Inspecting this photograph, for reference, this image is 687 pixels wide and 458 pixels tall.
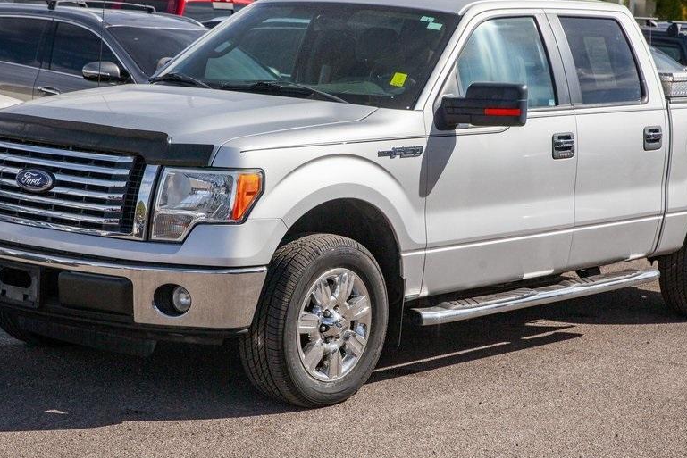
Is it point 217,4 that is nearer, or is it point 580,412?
point 580,412

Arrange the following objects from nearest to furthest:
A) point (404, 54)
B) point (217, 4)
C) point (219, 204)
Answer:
point (219, 204)
point (404, 54)
point (217, 4)

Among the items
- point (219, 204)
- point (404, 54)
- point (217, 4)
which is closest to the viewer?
point (219, 204)

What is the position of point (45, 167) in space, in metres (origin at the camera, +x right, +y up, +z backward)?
(-1.26, 0.26, -5.56)

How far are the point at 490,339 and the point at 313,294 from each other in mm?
1953

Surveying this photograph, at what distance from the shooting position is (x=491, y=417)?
570 centimetres

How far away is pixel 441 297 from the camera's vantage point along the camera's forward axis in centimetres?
656

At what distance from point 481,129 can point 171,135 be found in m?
1.65

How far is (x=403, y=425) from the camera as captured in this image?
5.53 metres

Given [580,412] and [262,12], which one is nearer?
[580,412]

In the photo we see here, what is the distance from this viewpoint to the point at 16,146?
5.67 metres

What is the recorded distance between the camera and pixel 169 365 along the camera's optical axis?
634cm

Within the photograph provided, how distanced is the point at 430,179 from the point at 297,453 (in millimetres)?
1537

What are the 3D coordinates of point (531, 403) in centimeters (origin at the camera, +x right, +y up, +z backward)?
(85, -79, -596)

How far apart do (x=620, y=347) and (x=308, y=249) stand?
2469mm

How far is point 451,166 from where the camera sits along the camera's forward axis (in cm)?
609

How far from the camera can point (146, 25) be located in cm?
1196

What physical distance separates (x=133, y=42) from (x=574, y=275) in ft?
15.2

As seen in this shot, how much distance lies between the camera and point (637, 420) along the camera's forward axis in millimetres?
5733

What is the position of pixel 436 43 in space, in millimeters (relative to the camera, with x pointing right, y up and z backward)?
(449, 899, -6326)

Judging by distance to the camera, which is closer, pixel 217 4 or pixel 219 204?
pixel 219 204

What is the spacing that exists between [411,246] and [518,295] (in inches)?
33.2

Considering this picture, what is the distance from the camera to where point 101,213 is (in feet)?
17.6
